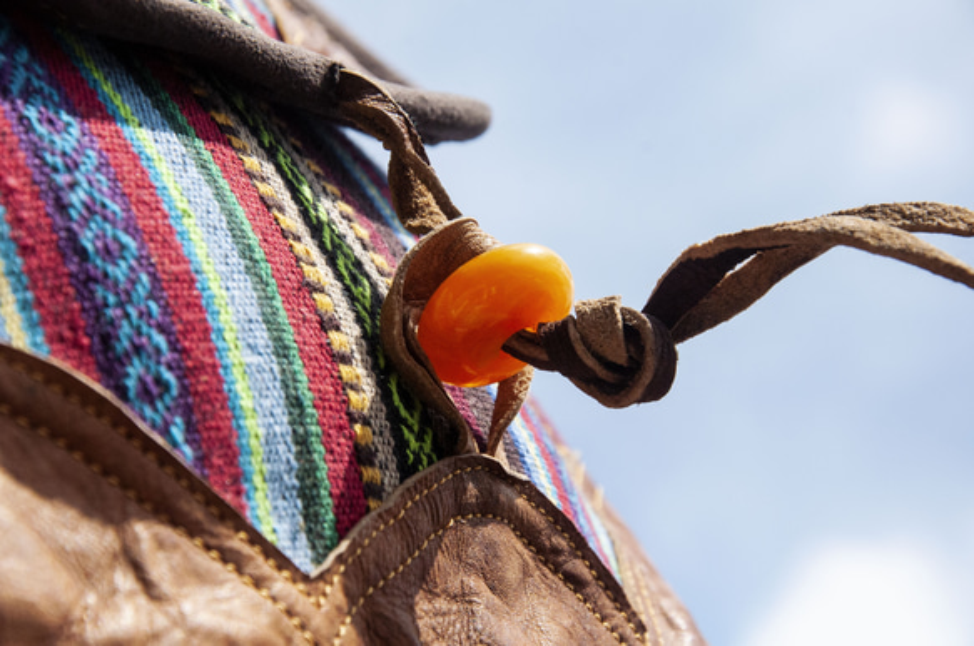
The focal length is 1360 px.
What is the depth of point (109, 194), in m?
0.174
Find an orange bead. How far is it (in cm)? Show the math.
Position in the image: (492, 311)
Opposite edges: (433, 364), (557, 256)
Apparent size = √((557 − 433)² + (364 − 256)²) = 164 px
Physical size ≈ 2.3 cm
Distance = focal length × physical size ÷ apparent size = 1360 × 2.3 ÷ 164 = 19.1 cm
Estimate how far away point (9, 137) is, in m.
0.170
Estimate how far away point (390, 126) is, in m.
0.218
